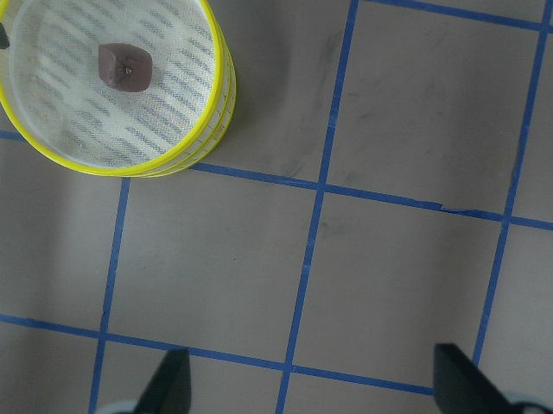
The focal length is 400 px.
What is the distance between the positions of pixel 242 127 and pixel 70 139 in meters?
0.190

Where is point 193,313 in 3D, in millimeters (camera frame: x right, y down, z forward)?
(-114, 140, 511)

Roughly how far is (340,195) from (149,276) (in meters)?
0.263

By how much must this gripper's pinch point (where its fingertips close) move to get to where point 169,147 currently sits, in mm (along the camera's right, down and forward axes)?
(-125, -119, 249)

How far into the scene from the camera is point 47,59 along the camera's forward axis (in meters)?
0.402

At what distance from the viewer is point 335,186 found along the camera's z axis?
0.497 meters

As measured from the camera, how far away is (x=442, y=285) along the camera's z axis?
0.504 m

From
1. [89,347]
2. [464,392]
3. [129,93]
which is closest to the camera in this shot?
[464,392]

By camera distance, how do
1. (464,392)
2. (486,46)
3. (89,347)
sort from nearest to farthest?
(464,392) < (486,46) < (89,347)

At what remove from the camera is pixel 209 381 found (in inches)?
20.37

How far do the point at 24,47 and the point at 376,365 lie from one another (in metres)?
0.536

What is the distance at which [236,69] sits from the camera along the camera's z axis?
48.8 centimetres

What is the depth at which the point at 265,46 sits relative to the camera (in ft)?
1.594

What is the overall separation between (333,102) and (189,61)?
7.08 inches

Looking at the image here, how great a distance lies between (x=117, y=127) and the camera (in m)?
0.409

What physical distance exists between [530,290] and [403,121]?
0.269 meters

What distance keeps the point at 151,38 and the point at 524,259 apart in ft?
1.665

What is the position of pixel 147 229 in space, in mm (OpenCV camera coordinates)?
(-170, 32, 505)

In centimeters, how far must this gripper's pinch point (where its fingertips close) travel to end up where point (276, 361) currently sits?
38.3

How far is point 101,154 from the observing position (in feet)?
1.340

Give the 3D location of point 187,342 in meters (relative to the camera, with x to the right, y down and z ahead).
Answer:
(-0.122, 0.179, 0.514)

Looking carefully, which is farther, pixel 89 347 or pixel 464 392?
pixel 89 347

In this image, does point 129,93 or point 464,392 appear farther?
point 129,93

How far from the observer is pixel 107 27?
403mm

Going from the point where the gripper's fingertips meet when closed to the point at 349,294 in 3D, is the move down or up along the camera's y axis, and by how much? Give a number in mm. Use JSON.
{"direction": "down", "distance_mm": 55}

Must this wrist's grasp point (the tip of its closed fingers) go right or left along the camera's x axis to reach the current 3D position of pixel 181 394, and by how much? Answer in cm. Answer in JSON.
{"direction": "left", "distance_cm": 4.4}
